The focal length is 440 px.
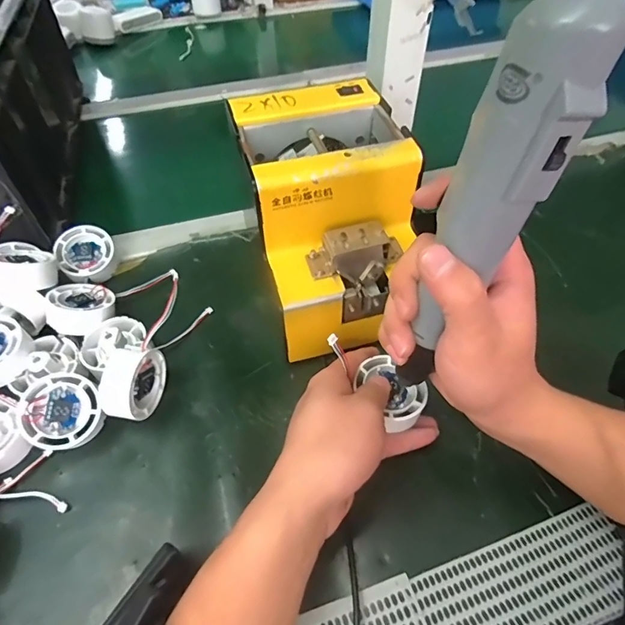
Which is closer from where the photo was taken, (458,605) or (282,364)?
(458,605)

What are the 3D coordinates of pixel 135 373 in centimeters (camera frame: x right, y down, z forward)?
(-13.0, 4.5, 32.0)

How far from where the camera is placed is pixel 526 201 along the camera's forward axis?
0.17m

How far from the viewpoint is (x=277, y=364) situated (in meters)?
0.37

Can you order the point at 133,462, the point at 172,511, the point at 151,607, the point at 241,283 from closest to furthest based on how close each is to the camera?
the point at 151,607 → the point at 172,511 → the point at 133,462 → the point at 241,283

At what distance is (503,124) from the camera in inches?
6.32

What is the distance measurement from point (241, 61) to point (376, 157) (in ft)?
3.35

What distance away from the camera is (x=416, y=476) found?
1.024ft

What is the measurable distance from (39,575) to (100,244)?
0.28 metres

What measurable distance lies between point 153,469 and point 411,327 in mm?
217

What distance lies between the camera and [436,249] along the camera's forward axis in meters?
0.20

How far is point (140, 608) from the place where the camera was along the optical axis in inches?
8.94

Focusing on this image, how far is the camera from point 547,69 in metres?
0.14

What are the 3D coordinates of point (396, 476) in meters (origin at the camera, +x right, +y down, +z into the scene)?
(0.061, 0.118, 0.312)

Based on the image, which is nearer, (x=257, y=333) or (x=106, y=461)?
(x=106, y=461)

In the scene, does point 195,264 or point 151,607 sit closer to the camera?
point 151,607

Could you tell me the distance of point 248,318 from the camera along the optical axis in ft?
1.31

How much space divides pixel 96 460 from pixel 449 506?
260mm

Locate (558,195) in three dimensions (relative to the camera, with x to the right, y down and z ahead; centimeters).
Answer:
(28.1, -13.4, 49.8)

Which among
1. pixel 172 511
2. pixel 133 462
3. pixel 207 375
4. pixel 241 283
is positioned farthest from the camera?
pixel 241 283

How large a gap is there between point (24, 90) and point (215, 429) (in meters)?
0.42

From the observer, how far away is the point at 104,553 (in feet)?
0.94

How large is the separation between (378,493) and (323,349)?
11.7 cm
